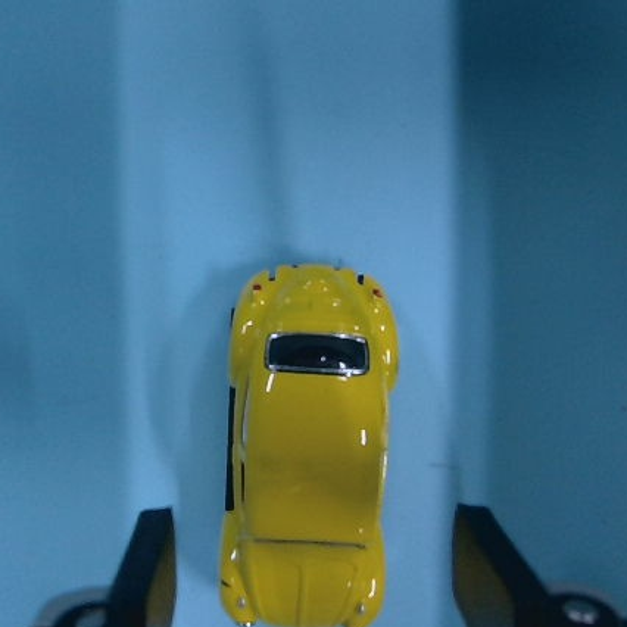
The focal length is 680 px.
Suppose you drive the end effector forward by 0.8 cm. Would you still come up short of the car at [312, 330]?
yes
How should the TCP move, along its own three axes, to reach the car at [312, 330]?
right: 0.1 cm, then up: 4.8 cm, then forward: 1.9 cm
